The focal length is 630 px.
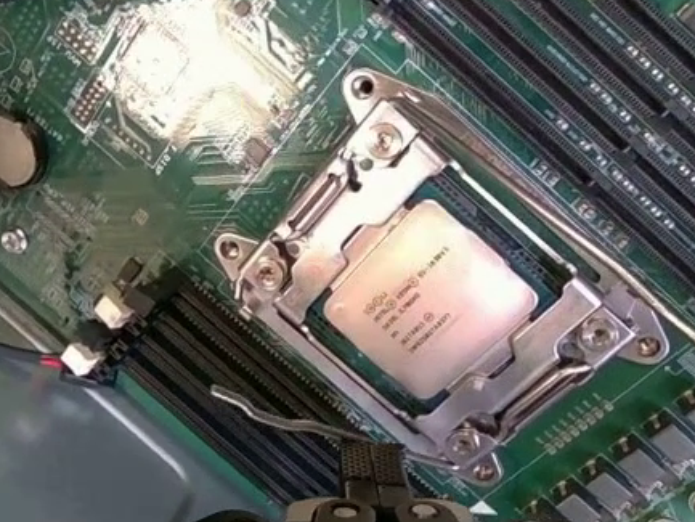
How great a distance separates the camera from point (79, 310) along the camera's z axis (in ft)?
0.61

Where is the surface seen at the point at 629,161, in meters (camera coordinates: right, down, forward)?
(0.061, -0.022, 0.139)

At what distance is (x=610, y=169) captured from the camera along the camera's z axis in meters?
0.14

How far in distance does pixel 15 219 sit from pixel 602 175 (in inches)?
6.25

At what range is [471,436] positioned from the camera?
0.16 m

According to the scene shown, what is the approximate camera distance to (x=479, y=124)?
147 millimetres

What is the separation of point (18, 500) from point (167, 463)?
4.6 cm

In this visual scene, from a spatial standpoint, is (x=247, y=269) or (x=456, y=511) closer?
(x=456, y=511)

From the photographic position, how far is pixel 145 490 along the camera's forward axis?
17.5 centimetres

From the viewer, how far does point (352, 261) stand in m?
0.16

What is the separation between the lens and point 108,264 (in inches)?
7.05

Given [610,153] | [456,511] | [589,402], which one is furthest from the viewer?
[589,402]

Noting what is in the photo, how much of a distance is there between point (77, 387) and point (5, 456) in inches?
1.24

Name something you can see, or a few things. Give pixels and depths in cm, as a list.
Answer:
- motherboard [125,246]: 17.6 cm
- long lever [607,264]: 14.9 cm
- cpu [435,299]: 15.4 cm

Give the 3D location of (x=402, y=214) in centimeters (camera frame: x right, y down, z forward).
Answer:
(1.3, -1.1, 15.0)

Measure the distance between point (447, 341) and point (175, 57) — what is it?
9.8 centimetres

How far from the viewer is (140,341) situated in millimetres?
179
